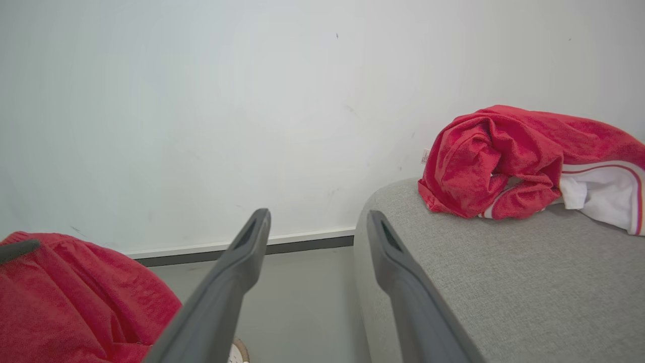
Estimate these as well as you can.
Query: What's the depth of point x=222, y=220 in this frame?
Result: 766 mm.
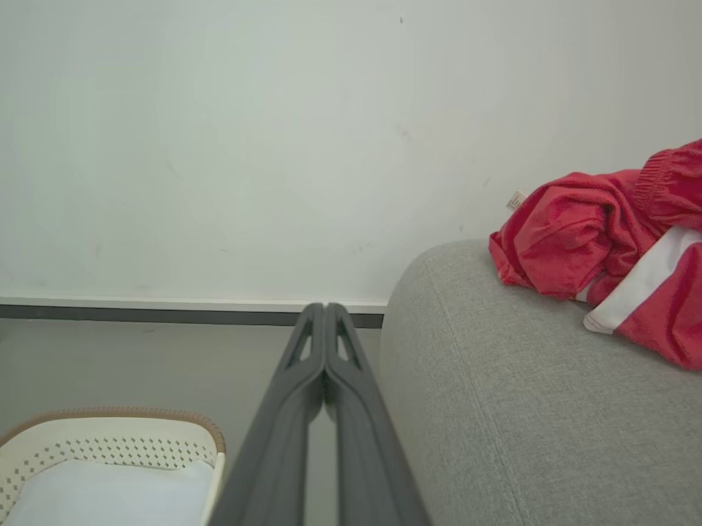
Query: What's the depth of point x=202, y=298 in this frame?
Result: 803 mm.
